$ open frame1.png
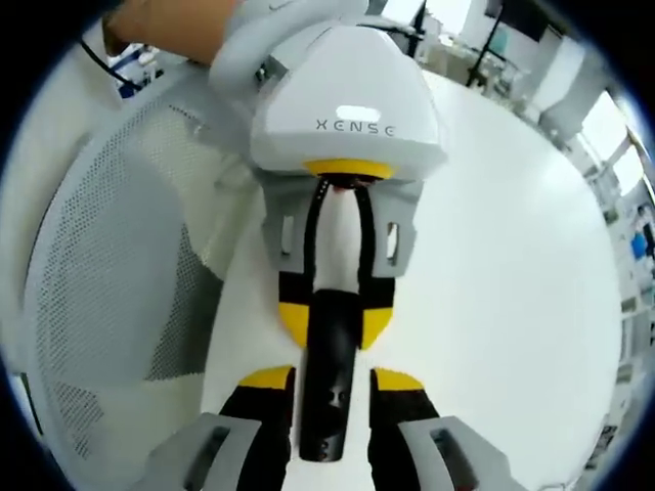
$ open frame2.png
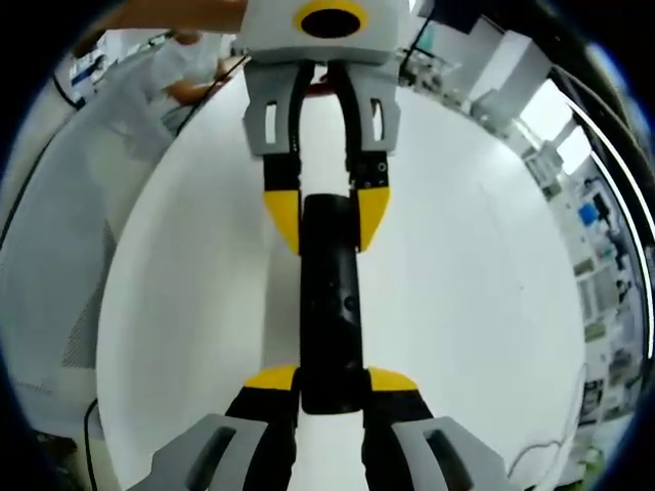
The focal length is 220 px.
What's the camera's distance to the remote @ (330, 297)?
12.6 cm
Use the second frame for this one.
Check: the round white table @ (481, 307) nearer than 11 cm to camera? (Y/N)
N
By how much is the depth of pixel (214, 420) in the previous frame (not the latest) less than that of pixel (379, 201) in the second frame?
8.3 cm
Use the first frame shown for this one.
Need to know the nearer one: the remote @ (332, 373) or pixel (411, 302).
The remote @ (332, 373)
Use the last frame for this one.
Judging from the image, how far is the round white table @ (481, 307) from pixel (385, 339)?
15.8 cm
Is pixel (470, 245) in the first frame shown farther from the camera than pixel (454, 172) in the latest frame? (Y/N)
N
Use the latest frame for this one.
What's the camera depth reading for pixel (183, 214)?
19.9 cm
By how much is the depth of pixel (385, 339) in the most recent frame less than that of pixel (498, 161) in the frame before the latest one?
7.4 cm
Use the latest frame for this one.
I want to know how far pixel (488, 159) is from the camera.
44.7 cm
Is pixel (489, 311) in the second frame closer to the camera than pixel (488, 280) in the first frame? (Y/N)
N
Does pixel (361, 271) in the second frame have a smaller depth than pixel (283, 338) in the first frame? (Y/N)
N
